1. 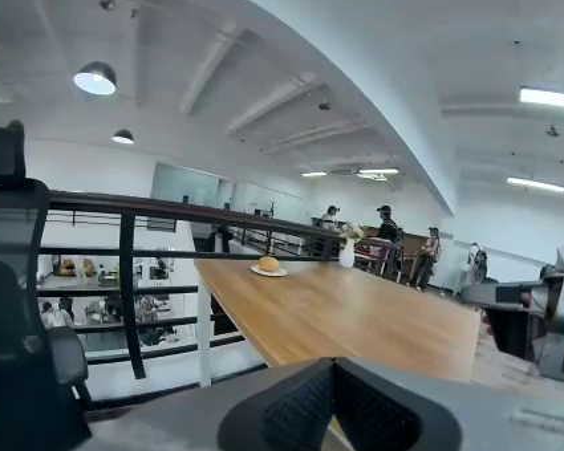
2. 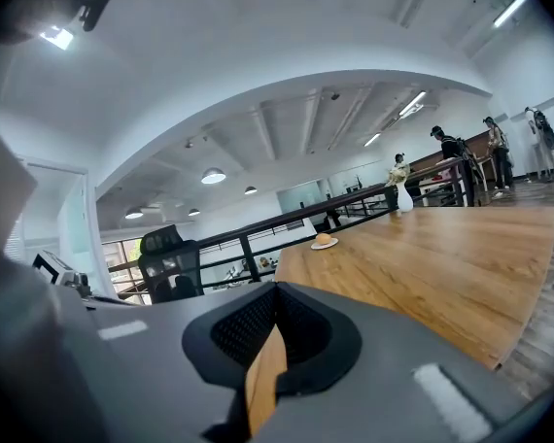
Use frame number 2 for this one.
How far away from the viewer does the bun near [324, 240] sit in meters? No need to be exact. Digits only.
0.8
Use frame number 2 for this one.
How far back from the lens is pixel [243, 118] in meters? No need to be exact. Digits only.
3.3
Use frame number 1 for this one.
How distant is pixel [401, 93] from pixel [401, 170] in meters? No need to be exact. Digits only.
3.2
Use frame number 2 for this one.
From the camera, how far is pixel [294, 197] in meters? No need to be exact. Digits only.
7.1
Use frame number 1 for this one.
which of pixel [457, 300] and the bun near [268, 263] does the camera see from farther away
pixel [457, 300]
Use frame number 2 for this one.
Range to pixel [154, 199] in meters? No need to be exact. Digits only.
4.6
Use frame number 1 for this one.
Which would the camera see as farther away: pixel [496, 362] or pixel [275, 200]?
pixel [275, 200]
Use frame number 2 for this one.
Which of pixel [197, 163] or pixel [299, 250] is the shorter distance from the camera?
pixel [299, 250]
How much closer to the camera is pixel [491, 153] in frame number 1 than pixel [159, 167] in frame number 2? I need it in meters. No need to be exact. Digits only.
0.9
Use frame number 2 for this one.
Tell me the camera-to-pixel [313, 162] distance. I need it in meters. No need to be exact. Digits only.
6.6
